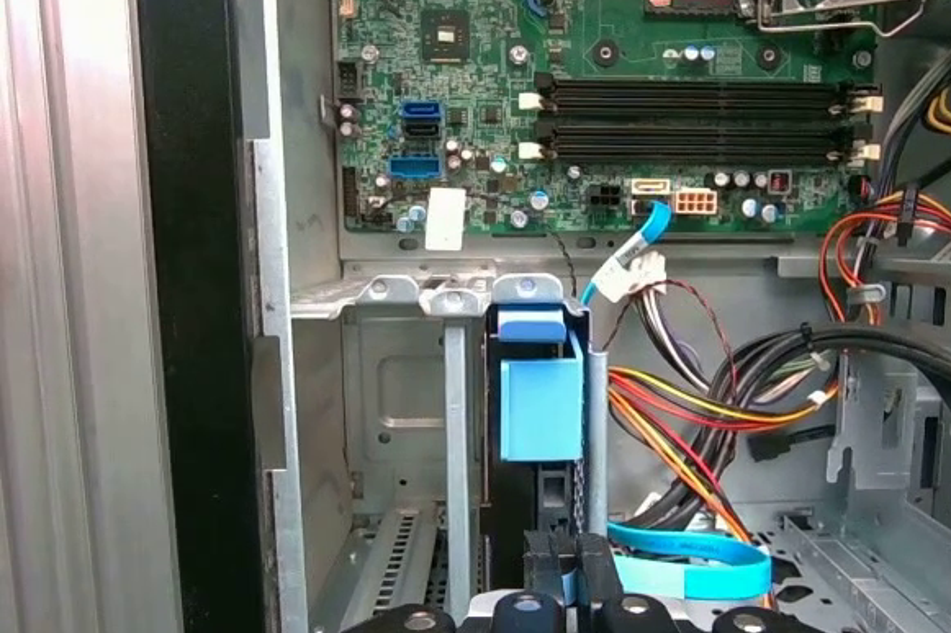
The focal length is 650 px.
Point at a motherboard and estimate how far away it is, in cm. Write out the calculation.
Pixel: (576, 69)
Endpoints: (338, 73), (871, 73)
Apparent span = 871 − 338 = 533 px
Physical span ≈ 24.1 cm
Depth = focal length × physical span ÷ apparent span = 650 × 24.1 ÷ 533 = 29.4 cm
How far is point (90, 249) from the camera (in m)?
0.306
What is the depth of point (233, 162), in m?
0.137
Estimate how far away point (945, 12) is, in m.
0.270
